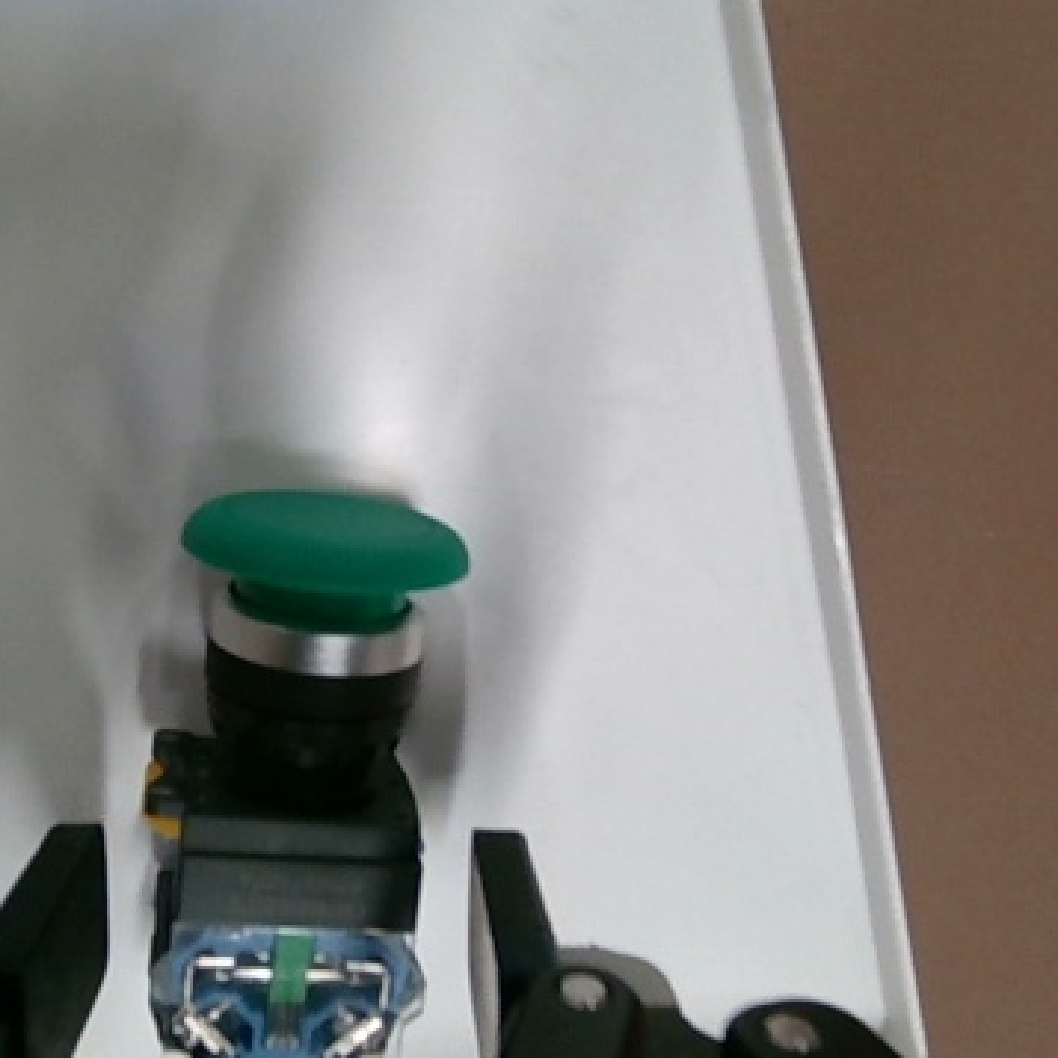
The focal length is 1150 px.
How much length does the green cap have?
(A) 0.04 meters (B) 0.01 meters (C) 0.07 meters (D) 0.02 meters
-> A
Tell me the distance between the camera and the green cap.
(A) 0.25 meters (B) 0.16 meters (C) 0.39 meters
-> B
